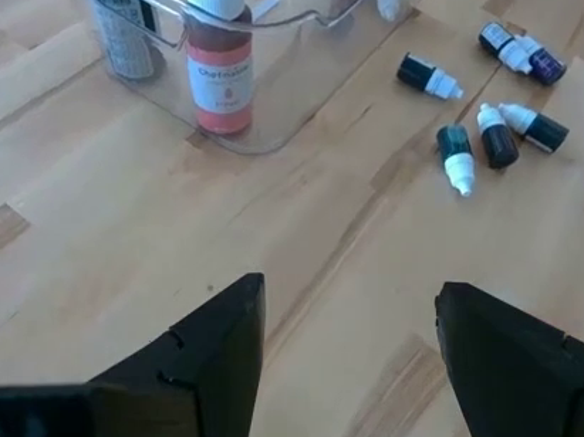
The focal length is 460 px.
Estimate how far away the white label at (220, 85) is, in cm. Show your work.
True size ≈ 3.4 cm
Edges: (191, 85), (252, 85)
Size in pixels = 252 - 191 = 61 px
Depth = focal length * true size / size in pixels = 460 * 3.4 / 61 = 25.6 cm
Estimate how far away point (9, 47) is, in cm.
31.0
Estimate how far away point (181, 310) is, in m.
0.236
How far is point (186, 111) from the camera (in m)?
0.299
